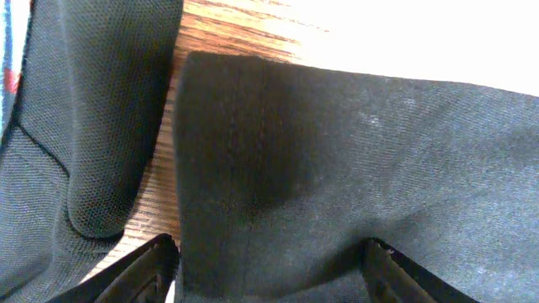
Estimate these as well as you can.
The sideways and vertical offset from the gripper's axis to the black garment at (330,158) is 0.02 meters right and 0.03 meters up.
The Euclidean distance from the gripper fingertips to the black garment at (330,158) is 0.04 meters.
